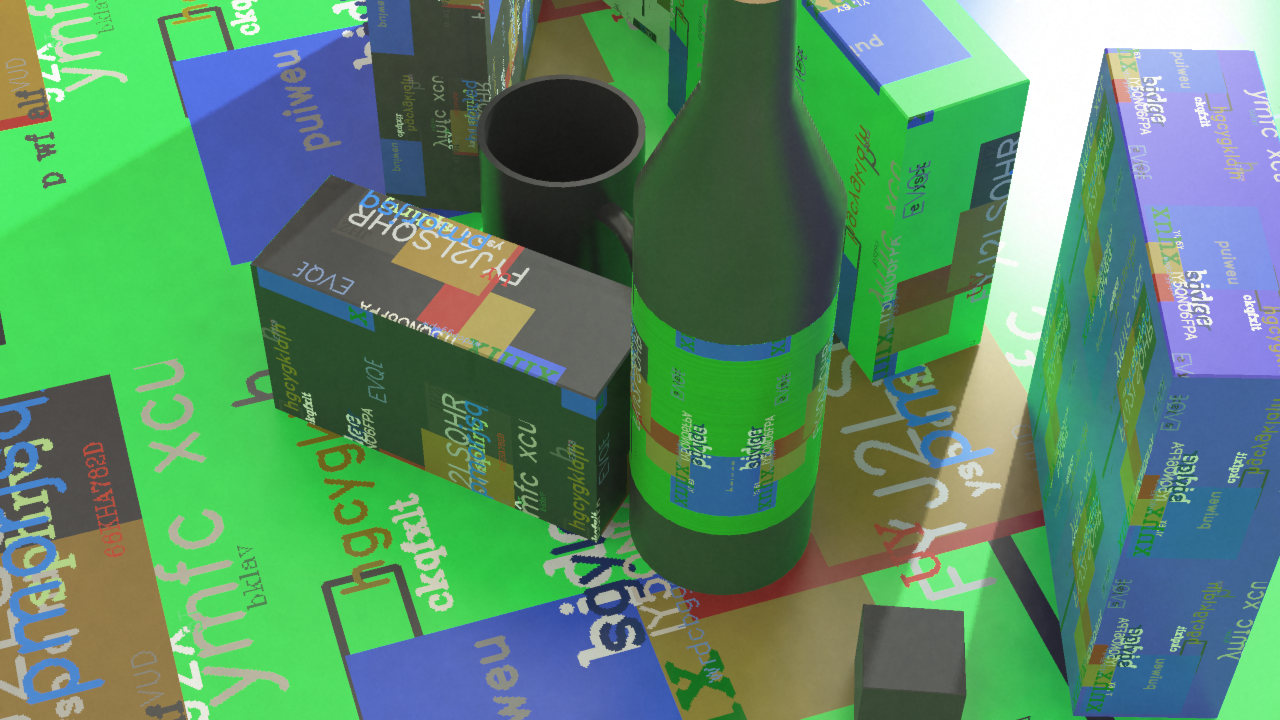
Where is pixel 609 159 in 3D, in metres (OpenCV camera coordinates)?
(-0.014, -0.090, 0.952)

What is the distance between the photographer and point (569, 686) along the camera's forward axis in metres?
0.84

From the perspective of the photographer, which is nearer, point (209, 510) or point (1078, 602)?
point (1078, 602)

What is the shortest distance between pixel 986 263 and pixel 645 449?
191 millimetres

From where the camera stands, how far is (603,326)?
84.3 cm

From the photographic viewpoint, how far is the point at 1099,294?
2.606 feet

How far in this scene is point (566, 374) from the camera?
82.5 cm

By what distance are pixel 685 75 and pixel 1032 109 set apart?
0.18 metres

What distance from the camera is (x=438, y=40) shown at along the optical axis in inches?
36.98

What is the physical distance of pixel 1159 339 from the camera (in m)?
0.70

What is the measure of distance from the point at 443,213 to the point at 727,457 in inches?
10.63

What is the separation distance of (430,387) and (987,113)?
0.25 metres

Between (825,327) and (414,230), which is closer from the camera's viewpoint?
(825,327)

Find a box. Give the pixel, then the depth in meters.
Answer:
(1164,384), 0.694 meters

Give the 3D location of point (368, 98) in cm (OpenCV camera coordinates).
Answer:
(-13.6, -13.1, 107.1)

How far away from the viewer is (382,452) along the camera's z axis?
91.4 centimetres

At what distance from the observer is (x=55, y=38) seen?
3.607 ft

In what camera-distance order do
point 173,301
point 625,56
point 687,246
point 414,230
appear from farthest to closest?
1. point 625,56
2. point 173,301
3. point 414,230
4. point 687,246
